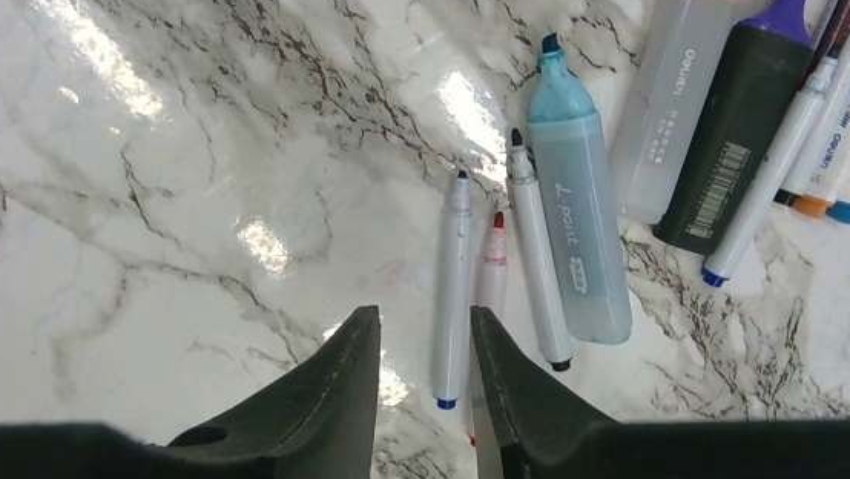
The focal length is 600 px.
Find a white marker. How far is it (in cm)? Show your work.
Location: (450, 353)
Edges: (448, 409), (460, 171)
Apparent span = sqrt((460 - 448)**2 + (409 - 171)**2) = 238 px
Real span ~ 8.4 cm
Distance = focal length * real span / apparent span = 600 * 8.4 / 238 = 21.2 cm
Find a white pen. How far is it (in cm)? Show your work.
Location: (801, 118)
Edges: (710, 285), (838, 47)
Apparent span = sqrt((838 - 710)**2 + (285 - 47)**2) = 270 px
Real span ~ 8.8 cm
Distance = focal length * real span / apparent span = 600 * 8.8 / 270 = 19.6 cm
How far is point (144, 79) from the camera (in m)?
0.179
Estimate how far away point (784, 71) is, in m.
0.188
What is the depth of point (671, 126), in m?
0.190
